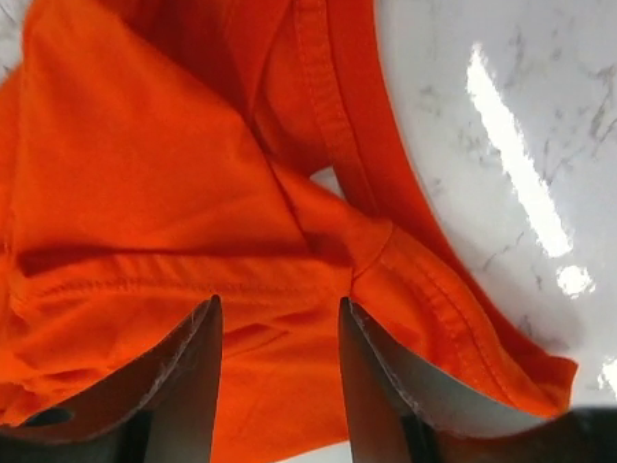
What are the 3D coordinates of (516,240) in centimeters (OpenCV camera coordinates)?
(7.7, 0.3, 20.2)

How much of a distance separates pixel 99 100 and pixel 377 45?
0.099 m

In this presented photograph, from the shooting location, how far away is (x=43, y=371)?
0.757ft

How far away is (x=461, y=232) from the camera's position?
205 millimetres

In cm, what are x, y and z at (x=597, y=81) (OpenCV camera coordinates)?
(9.3, -4.8, 17.6)

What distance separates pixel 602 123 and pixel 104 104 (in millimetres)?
170

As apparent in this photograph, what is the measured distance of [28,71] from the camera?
0.592ft

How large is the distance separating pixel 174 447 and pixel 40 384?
20.3 centimetres

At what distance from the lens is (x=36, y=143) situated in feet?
0.669

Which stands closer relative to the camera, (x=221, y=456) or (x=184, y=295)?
(x=184, y=295)

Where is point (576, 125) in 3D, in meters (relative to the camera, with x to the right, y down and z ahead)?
(0.089, -0.035, 0.182)

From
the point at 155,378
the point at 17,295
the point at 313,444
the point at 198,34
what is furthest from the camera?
the point at 313,444

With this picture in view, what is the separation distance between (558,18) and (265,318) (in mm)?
144

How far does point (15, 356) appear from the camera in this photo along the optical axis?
22.8 centimetres

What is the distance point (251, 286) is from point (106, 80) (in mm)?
91

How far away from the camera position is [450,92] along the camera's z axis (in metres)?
0.185

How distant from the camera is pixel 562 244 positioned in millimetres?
200

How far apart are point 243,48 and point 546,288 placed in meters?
0.143

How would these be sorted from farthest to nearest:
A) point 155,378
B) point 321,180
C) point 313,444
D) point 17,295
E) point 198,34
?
point 313,444, point 17,295, point 321,180, point 198,34, point 155,378

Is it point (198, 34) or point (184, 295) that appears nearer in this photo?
point (198, 34)

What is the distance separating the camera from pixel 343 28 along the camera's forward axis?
0.179m

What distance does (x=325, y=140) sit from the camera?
195 millimetres

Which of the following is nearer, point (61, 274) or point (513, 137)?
point (513, 137)
